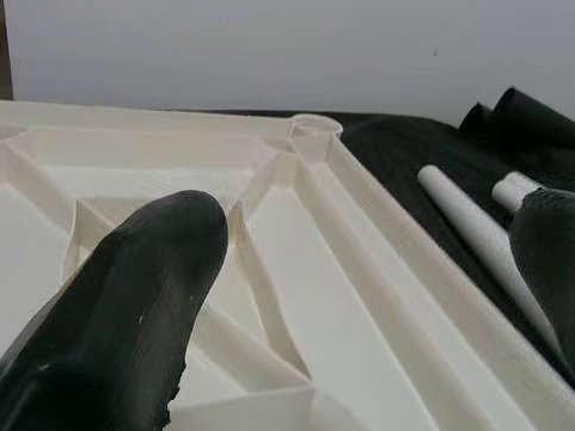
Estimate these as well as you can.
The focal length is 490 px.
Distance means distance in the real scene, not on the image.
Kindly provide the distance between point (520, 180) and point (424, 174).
Approx. 11.1 centimeters
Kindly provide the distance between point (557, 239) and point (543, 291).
Approx. 1.1 centimeters
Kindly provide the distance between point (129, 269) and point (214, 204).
Approx. 3.3 centimeters
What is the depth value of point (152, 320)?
Approx. 7.0 centimeters
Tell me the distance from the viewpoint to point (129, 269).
Approx. 7.0 centimeters
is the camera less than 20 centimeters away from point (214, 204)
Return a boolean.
True
